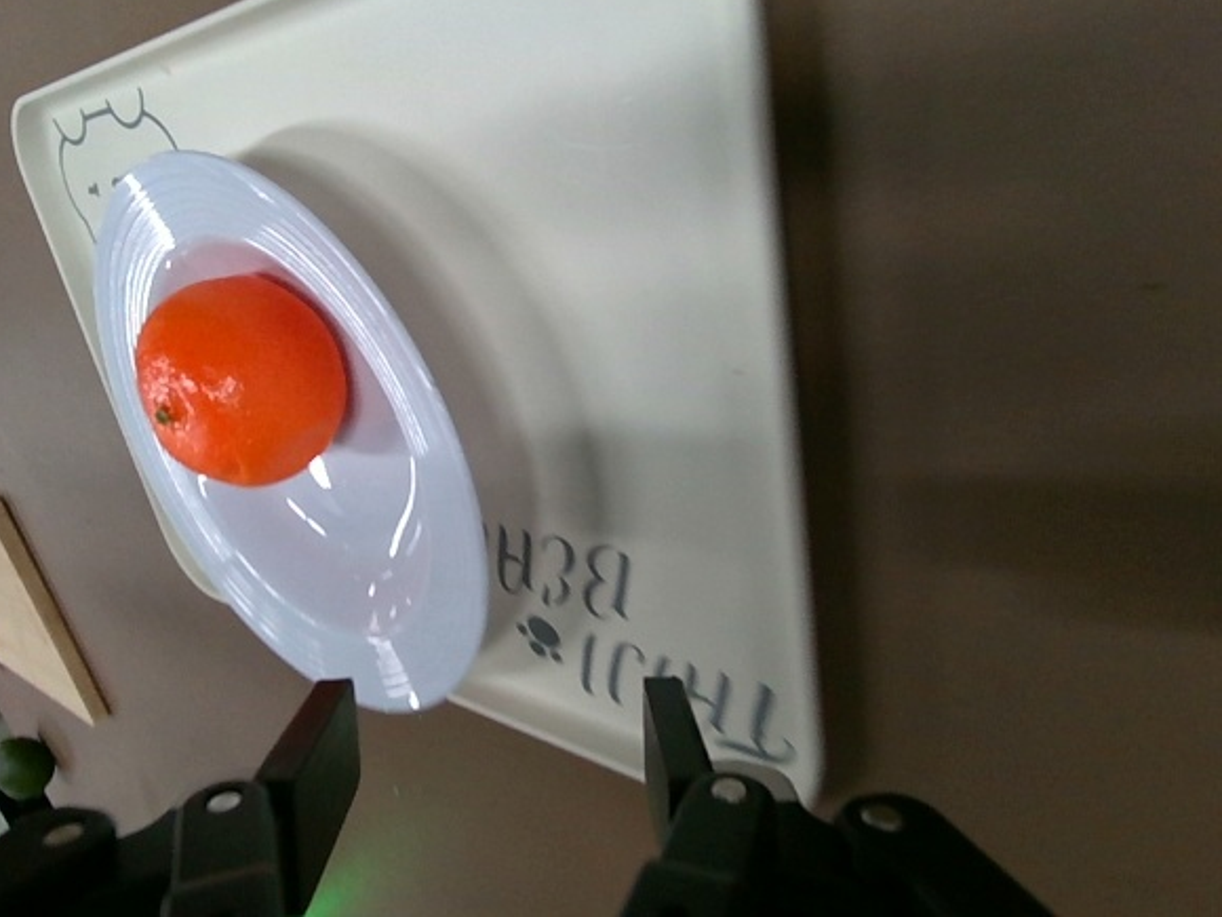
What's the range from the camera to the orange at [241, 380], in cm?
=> 26.8 cm
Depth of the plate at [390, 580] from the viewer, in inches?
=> 13.1 in
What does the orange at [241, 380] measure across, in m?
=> 0.071 m
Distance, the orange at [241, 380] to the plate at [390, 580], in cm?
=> 10.9 cm
